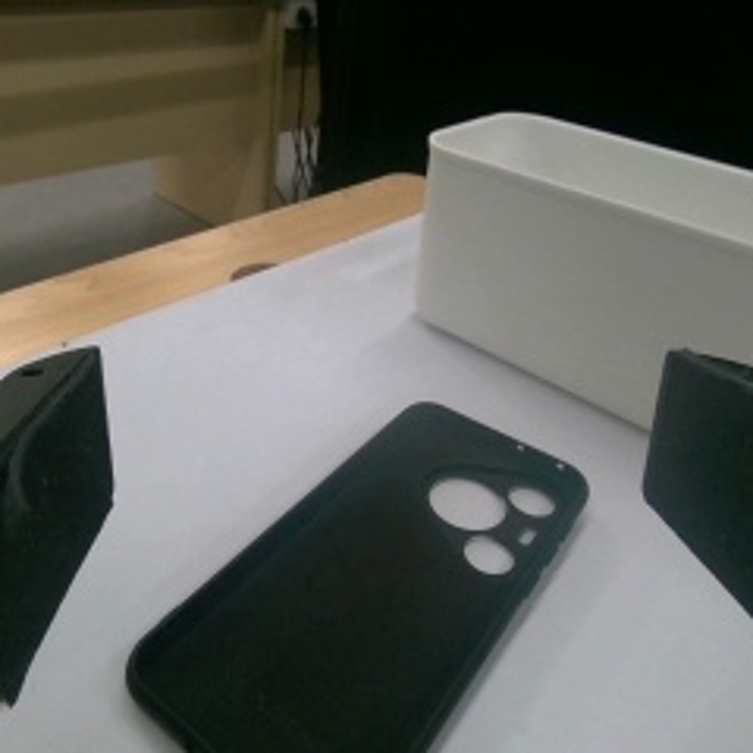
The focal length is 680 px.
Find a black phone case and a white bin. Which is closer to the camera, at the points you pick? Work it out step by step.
Black phone case: at (318, 654), depth ~ 20.0 cm
White bin: at (613, 252), depth ~ 27.0 cm
Depths: 20.0 < 27.0
Answer: black phone case
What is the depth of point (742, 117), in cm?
83.6
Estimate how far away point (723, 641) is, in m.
0.215
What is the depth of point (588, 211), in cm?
27.0
